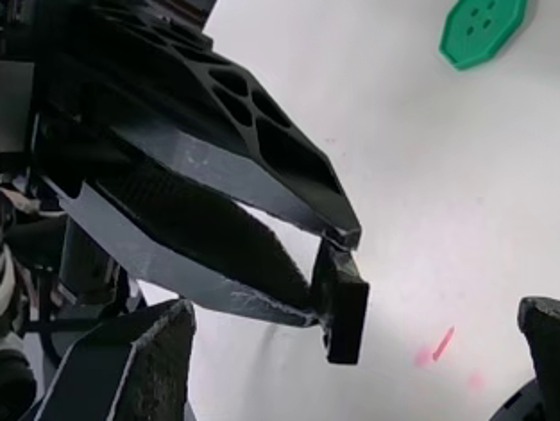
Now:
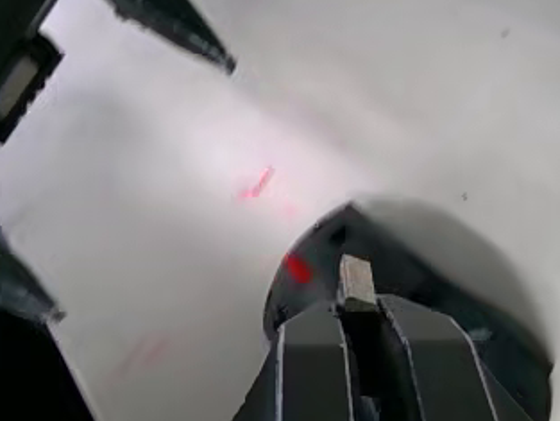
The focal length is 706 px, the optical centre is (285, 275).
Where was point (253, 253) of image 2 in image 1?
out of view
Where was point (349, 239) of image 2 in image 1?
out of view
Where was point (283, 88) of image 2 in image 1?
[455, 238]
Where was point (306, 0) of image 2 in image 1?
[471, 140]
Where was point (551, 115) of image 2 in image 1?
out of view
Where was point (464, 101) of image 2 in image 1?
out of view
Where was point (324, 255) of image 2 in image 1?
out of view
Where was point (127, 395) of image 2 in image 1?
out of view
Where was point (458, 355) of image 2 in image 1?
on the gripper
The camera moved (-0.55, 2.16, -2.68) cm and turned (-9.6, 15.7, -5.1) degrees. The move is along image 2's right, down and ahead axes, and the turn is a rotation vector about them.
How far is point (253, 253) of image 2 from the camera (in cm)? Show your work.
Same point in image 1: out of view, so can't triangulate
Depth by eye ~ 28.7 cm
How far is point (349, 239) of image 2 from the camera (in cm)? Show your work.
Same point in image 1: out of view, so can't triangulate
Depth by eye ~ 22.6 cm
